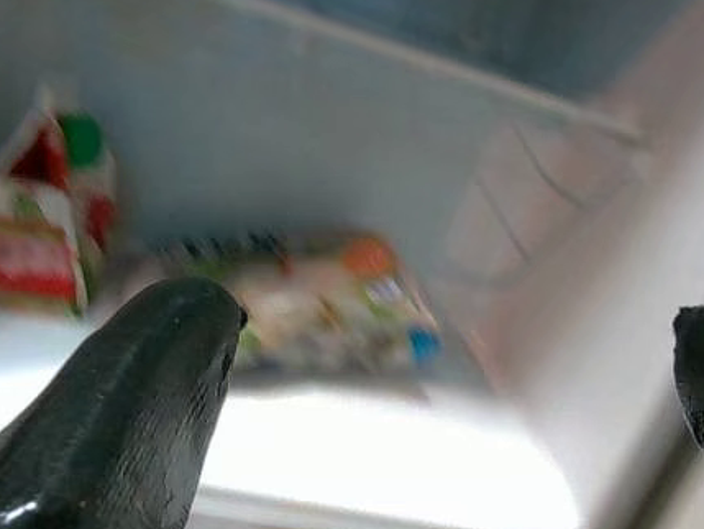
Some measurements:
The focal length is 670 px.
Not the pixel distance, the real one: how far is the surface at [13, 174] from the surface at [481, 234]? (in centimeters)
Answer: 29.6cm.
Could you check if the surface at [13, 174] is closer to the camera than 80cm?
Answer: Yes.
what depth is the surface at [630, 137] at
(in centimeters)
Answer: 37.9cm.
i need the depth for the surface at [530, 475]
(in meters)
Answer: 0.363m.
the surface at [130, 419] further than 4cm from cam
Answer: Yes.
